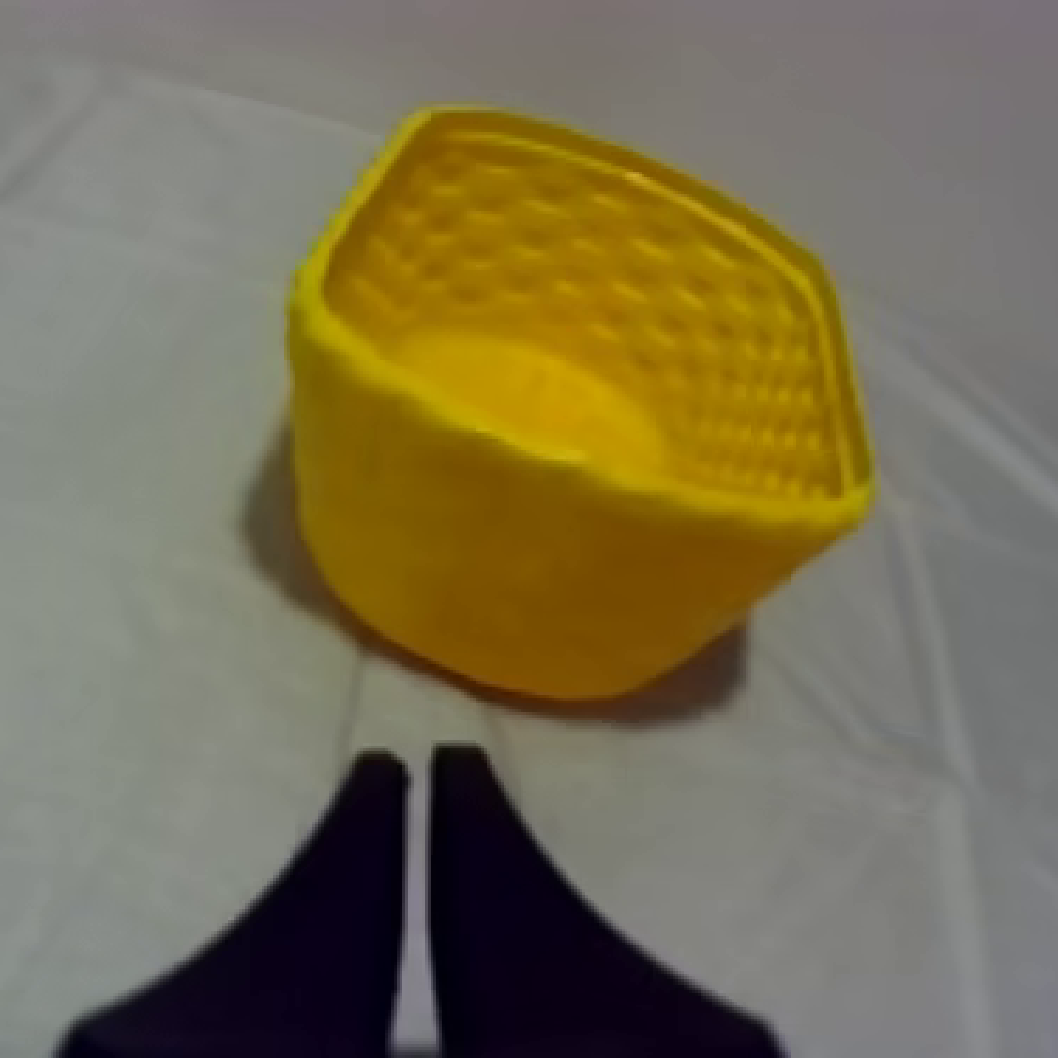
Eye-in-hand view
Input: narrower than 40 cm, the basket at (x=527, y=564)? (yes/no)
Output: yes
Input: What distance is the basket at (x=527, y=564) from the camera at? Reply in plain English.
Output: The camera is 29 cm from the basket at (x=527, y=564).
